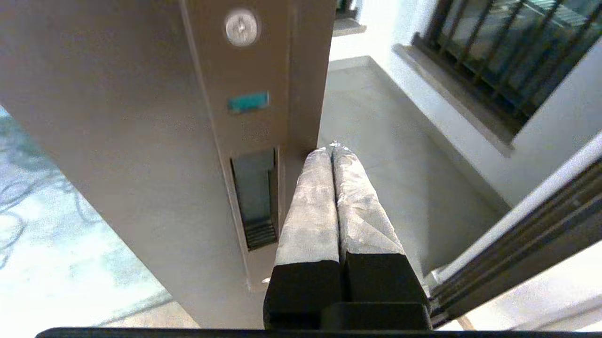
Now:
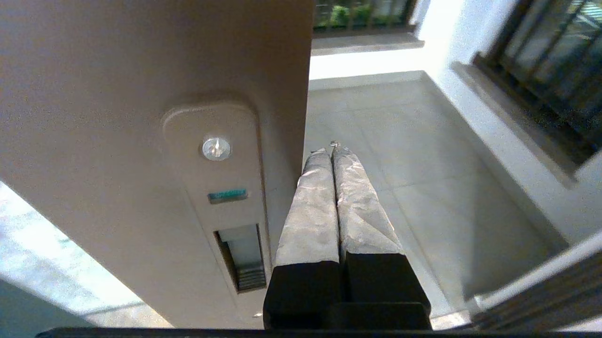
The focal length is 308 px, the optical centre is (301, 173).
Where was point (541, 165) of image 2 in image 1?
[482, 137]
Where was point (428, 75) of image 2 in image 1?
[373, 60]
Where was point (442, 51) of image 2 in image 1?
[383, 35]
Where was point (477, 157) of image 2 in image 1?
[425, 135]
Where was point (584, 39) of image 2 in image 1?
[507, 14]
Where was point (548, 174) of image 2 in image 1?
[489, 145]
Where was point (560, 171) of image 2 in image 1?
[499, 141]
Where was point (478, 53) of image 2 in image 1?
[416, 34]
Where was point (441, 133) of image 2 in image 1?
[390, 115]
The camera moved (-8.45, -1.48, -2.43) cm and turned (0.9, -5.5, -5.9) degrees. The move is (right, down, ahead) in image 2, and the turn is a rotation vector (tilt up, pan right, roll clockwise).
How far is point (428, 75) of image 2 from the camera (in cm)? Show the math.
Match in image 1: (373, 60)
Lens distortion: small
With the camera's turn undone = (373, 60) rotated by (-0.9, 5.5, 5.9) degrees = (416, 72)
Disparity in x = 416 - 428 = -12 px
Pixels from centre = 416 - 301 = 115 px
Depth = (focal length · move right - pixels from centre · move ahead) / disparity = (308 · (-8.45) - 115 · (-2.43)) / (-12) = (-2602.6 - (-279.45)) / (-12) = -2323.15 / (-12) = 193.6 cm
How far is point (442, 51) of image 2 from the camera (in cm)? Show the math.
Match in image 1: (383, 35)
Lens distortion: small
With the camera's turn undone = (383, 35) rotated by (-0.9, 5.5, 5.9) degrees = (429, 47)
Disparity in x = 429 - 442 = -13 px
Pixels from centre = 429 - 301 = 128 px
Depth = (focal length · move right - pixels from centre · move ahead) / disparity = (308 · (-8.45) - 128 · (-2.43)) / (-13) = (-2602.6 - (-311.04)) / (-13) = -2291.56 / (-13) = 176.3 cm
